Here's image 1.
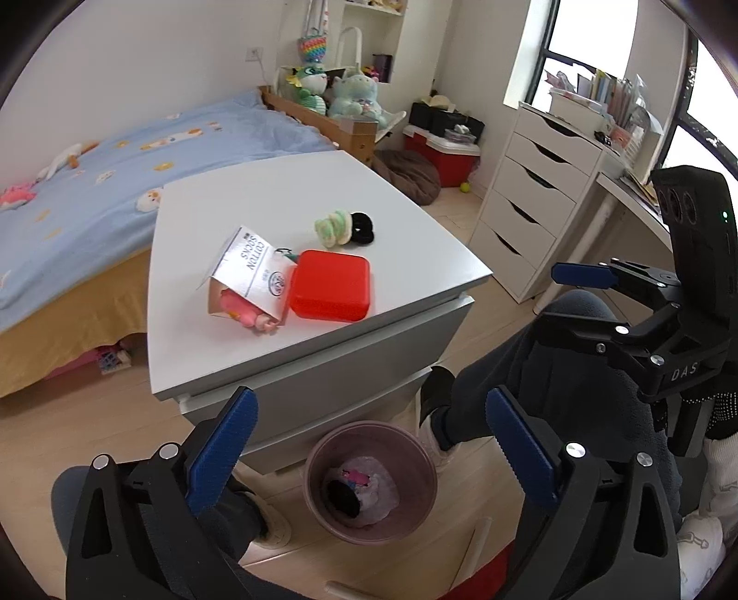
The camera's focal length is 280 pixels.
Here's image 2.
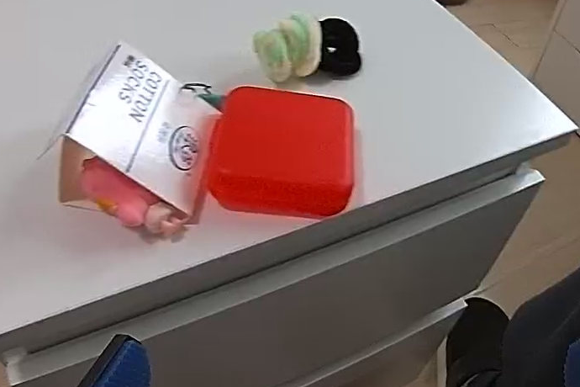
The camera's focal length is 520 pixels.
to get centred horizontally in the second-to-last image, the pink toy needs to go right.
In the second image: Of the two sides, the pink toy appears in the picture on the left.
